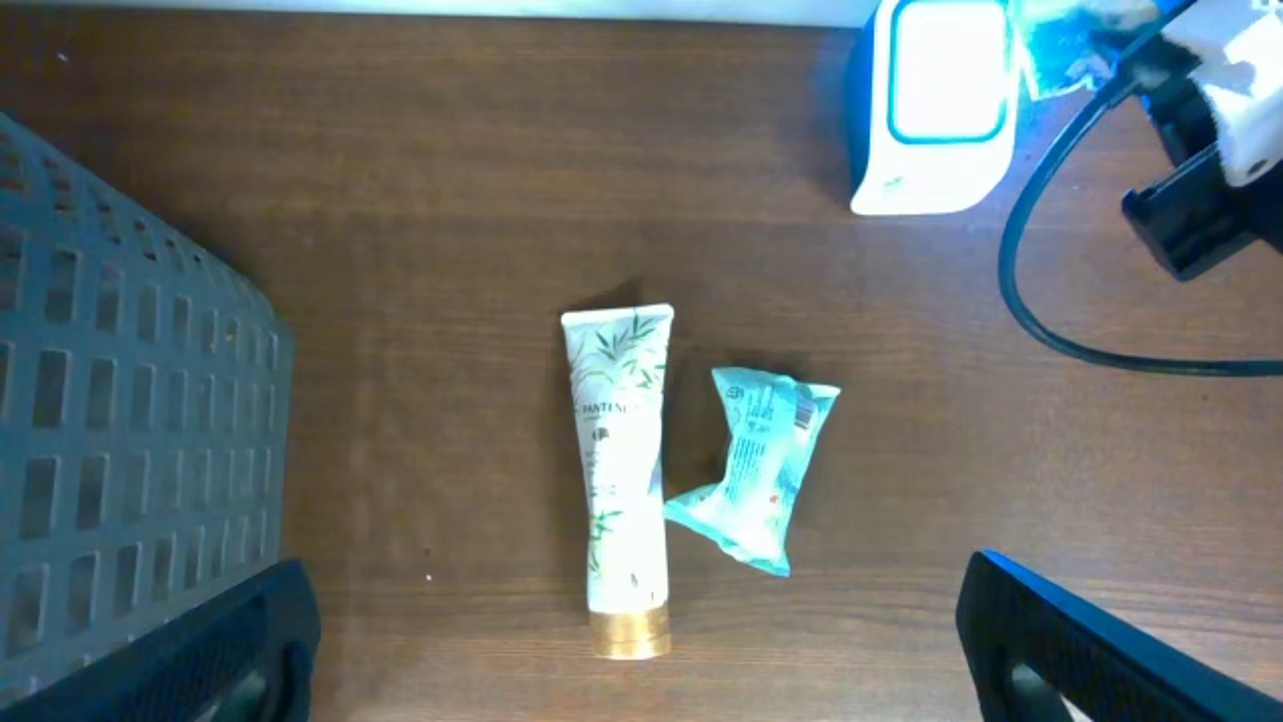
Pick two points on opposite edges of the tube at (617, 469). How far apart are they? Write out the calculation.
Real size: about 21.0 cm
Endpoints: (617, 309), (617, 658)
Apparent size = 658 - 309 = 349 px
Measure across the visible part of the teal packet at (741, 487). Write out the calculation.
Real size: about 11.2 cm
Endpoints: (724, 550), (772, 374)
Apparent size = sqrt((772 - 724)^2 + (550 - 374)^2) = 182 px
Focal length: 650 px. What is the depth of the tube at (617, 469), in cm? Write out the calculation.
Depth = focal length * real size / apparent size = 650 * 21.0 / 349 = 39.1 cm
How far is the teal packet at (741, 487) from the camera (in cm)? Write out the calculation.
Depth = focal length * real size / apparent size = 650 * 11.2 / 182 = 40.0 cm
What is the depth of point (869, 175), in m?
0.409
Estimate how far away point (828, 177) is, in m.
0.459
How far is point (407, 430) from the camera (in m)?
0.431
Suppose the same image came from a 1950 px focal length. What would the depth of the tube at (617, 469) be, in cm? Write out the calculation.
Depth = focal length * real size / apparent size = 1950 * 21.0 / 349 = 117.3 cm
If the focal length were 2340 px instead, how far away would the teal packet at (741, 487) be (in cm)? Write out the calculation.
Depth = focal length * real size / apparent size = 2340 * 11.2 / 182 = 144.0 cm
